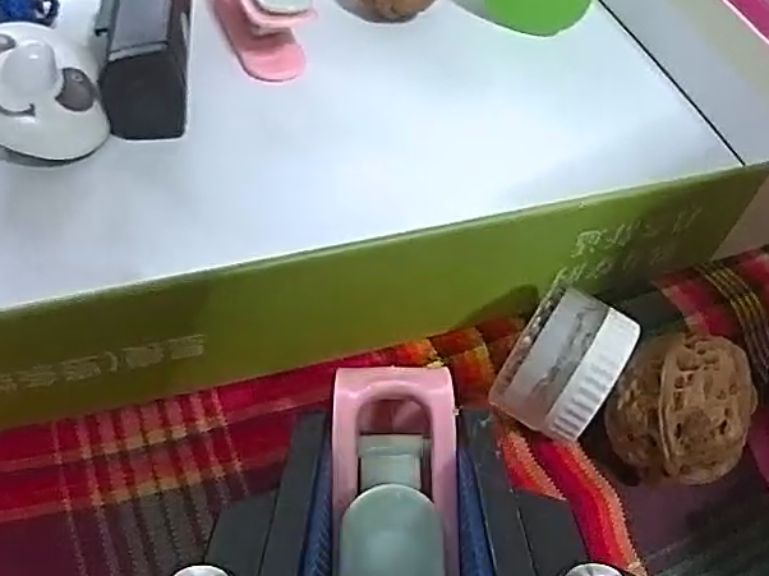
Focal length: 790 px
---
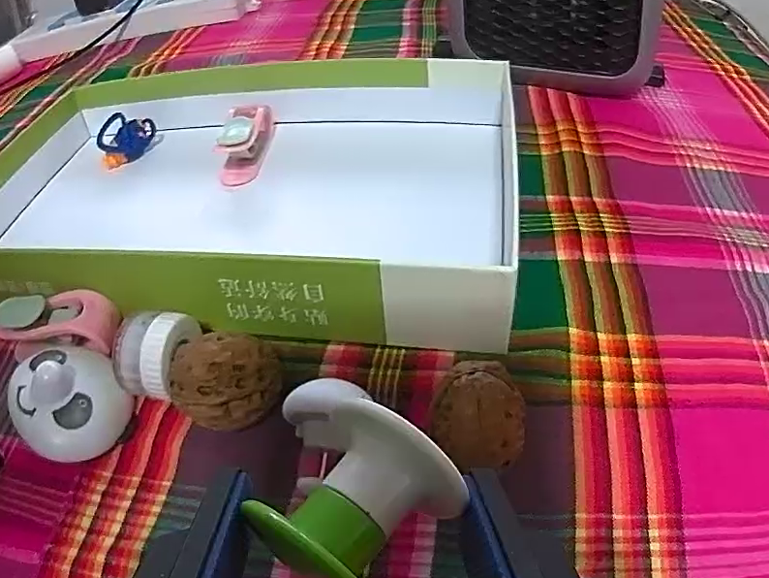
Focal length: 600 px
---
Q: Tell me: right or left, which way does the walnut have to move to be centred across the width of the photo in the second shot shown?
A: right
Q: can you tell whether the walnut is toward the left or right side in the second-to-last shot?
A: right
